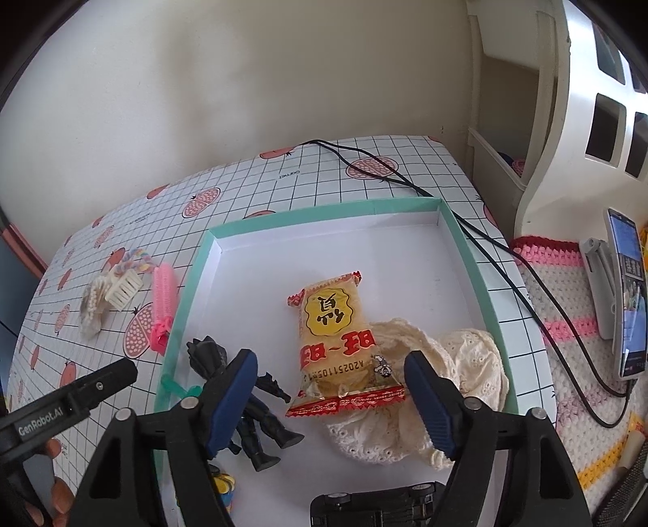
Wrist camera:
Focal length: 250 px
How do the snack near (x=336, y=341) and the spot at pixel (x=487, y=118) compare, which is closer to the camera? the snack near (x=336, y=341)
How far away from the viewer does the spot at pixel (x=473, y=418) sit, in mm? 61mm
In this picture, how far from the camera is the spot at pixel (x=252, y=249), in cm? 24.2cm
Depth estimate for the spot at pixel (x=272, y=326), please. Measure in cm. 18.9cm
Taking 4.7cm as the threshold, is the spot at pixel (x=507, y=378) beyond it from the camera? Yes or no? yes
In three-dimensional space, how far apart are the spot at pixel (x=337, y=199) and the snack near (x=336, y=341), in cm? 19.1cm
